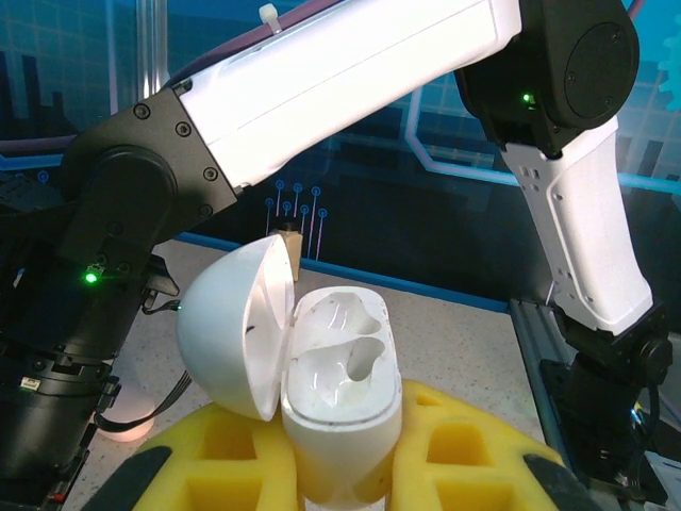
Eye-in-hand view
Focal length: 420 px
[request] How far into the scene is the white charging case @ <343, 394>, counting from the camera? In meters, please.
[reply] 0.067 m.
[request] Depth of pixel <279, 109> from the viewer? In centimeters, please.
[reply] 19.6 cm.
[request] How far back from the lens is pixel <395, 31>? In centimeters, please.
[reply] 20.6 cm.
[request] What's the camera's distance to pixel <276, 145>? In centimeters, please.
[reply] 20.0 cm.
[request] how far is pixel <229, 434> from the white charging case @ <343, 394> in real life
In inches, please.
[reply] 0.8 in.
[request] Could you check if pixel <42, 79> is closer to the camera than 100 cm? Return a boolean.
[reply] True
